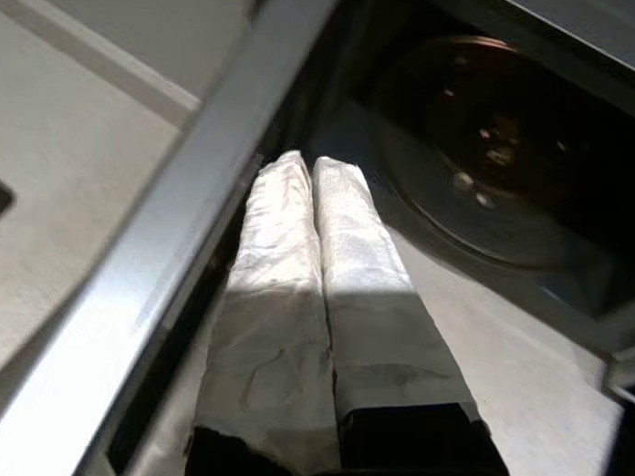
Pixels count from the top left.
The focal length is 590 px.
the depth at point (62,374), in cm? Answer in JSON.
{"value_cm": 21.1}
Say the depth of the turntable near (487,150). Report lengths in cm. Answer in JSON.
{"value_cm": 59.9}
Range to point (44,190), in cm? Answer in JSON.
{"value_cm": 54.4}
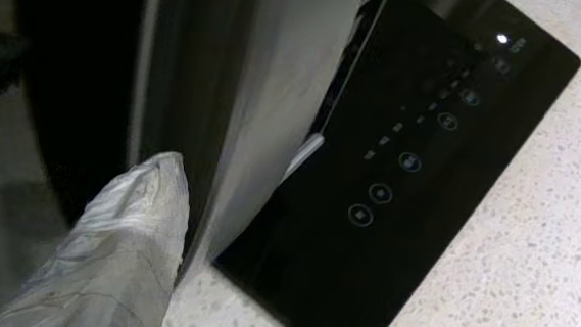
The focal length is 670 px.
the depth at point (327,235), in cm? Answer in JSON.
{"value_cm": 30.9}
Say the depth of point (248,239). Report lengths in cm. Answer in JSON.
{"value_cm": 29.4}
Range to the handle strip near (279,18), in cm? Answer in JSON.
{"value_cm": 13.5}
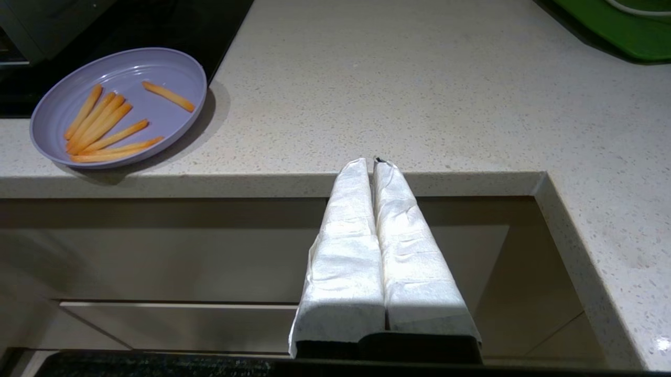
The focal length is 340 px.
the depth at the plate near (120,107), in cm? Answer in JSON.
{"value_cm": 39.4}
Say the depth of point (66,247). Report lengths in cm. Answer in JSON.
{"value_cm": 42.5}
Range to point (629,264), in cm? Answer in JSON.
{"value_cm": 24.7}
